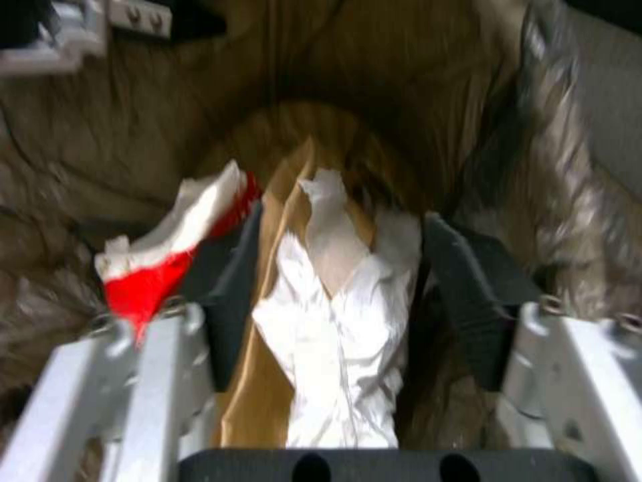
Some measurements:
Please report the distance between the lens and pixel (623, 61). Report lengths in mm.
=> It's about 433 millimetres away.
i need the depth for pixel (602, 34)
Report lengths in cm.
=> That's 44.5 centimetres.
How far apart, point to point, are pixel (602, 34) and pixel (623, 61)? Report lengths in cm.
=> Roughly 4.0 centimetres in a straight line.
